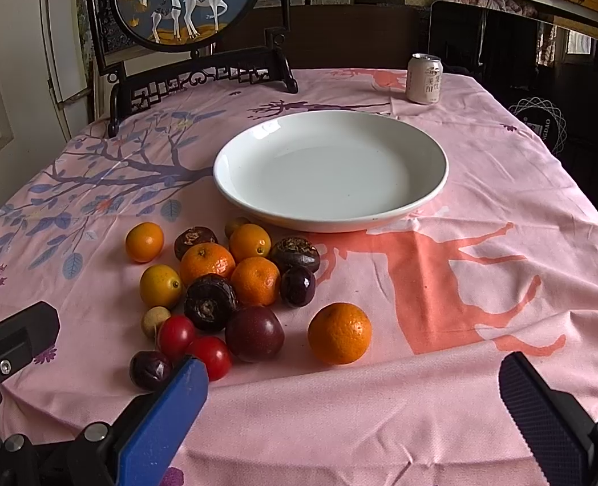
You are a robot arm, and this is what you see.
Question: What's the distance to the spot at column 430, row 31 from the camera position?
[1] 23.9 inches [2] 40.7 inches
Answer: 2

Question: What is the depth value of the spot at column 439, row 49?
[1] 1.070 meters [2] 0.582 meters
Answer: 1

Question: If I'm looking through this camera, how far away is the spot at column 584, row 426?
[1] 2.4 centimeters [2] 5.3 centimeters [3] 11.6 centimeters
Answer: 2

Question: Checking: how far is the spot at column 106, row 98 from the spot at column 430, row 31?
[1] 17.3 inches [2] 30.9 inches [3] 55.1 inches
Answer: 3

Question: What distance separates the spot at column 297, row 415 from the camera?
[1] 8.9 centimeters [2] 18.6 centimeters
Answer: 2

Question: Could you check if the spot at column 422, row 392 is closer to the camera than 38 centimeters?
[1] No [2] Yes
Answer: 2

